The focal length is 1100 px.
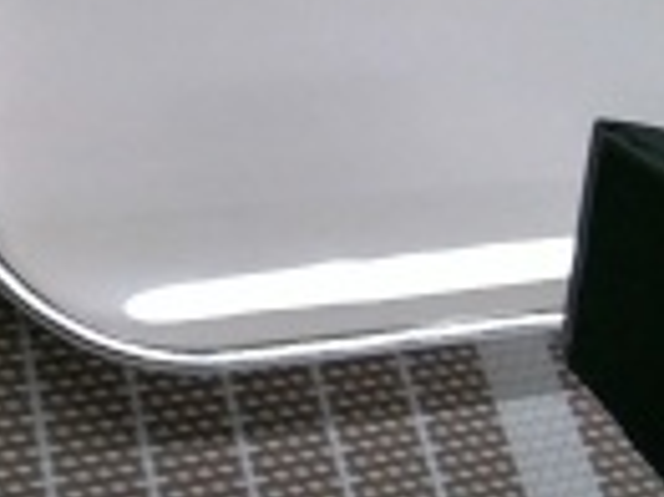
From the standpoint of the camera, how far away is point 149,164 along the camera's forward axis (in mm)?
152

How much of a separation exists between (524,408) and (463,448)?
0.012m

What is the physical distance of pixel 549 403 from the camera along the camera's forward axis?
166 mm

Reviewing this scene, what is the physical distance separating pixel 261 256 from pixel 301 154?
0.018m

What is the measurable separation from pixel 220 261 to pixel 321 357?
0.086 feet

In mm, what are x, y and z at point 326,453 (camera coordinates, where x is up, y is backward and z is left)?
(-26, -149, 2)

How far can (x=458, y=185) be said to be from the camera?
172 millimetres

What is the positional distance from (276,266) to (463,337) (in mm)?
28

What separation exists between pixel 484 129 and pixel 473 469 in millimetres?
52

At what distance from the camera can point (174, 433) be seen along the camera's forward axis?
142 mm

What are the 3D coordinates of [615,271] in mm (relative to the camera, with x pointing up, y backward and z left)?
(-1, -98, -22)

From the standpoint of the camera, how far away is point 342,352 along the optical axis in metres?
0.134

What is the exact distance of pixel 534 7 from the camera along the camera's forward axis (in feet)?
0.627

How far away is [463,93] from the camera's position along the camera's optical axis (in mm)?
179

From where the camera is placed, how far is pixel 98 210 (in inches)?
5.78

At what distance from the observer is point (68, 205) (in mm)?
145

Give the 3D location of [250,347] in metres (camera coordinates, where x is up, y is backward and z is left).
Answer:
(-0.011, -0.129, 0.010)
